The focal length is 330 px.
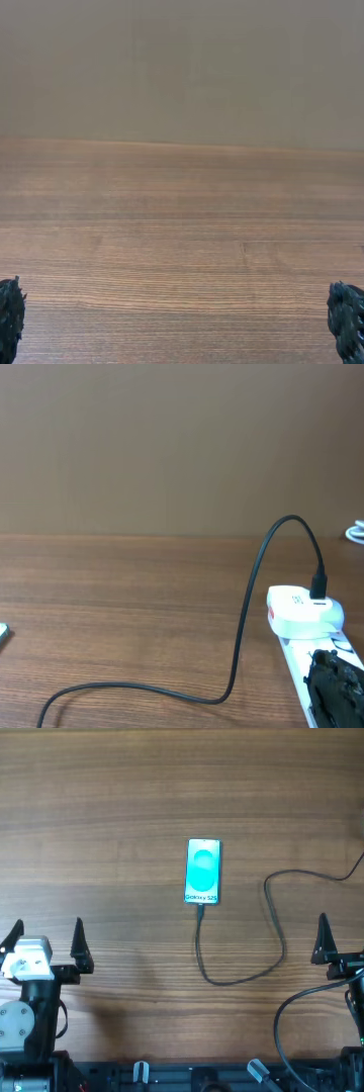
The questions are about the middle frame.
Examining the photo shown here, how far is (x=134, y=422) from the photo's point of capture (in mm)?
556

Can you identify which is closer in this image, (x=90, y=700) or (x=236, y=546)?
(x=90, y=700)

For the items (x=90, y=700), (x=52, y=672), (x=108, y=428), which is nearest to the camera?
(x=90, y=700)

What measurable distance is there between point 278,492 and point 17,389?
49.1 centimetres

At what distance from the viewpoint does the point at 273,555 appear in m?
0.572

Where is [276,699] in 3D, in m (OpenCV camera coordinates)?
(0.086, 0.141, 0.309)

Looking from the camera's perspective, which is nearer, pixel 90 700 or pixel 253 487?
pixel 90 700

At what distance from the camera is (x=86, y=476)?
59.6 centimetres

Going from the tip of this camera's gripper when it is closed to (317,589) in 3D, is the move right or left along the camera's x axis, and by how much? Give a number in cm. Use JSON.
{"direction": "right", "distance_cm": 14.9}

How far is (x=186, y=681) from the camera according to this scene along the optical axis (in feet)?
1.056

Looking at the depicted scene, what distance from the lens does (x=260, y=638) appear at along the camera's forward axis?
0.382 meters

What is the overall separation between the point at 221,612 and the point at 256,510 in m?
0.270

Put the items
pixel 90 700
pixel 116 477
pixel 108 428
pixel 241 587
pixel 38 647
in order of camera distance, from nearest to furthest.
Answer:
pixel 90 700 < pixel 38 647 < pixel 241 587 < pixel 108 428 < pixel 116 477

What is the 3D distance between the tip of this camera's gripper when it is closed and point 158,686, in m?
0.243

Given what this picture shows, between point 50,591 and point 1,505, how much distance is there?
0.900ft

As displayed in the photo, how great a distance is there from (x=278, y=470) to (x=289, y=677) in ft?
1.245

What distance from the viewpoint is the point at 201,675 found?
1.085 ft

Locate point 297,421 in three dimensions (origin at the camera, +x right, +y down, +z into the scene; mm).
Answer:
(191, -207, 561)

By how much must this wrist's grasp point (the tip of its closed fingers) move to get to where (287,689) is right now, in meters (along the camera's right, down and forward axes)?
(0.108, 0.102, 0.225)

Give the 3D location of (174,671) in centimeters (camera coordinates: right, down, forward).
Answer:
(-0.8, 12.8, 33.3)

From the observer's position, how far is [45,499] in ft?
2.017

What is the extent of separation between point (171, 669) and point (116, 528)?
36.6 centimetres

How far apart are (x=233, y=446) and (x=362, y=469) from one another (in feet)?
0.756

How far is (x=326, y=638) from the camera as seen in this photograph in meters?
0.345

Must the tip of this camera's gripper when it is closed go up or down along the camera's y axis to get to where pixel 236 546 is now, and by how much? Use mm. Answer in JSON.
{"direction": "up", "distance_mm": 34}

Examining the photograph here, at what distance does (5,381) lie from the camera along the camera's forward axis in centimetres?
52.2

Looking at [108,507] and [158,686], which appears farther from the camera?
[108,507]
